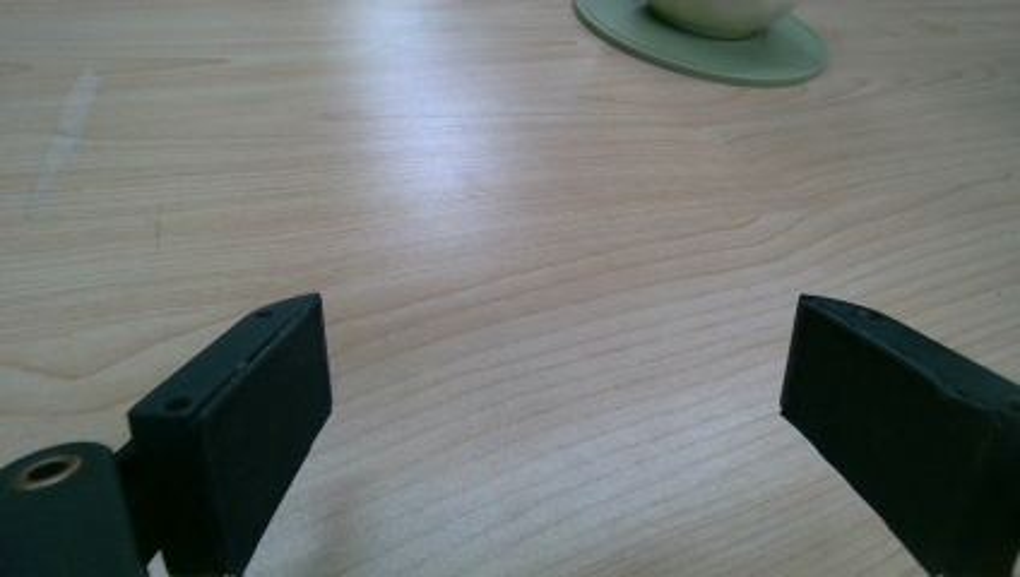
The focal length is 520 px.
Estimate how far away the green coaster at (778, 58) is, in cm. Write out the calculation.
Real size: about 14.4 cm
Edges: (592, 33), (827, 56)
Size in the image = sqrt((827 - 592)^2 + (56 - 33)^2) = 236 px
Distance from the camera = focal length * real size / size in the image = 520 * 14.4 / 236 = 31.7 cm
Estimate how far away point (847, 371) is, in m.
0.08
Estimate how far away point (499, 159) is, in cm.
20.6
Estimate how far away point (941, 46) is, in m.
0.36
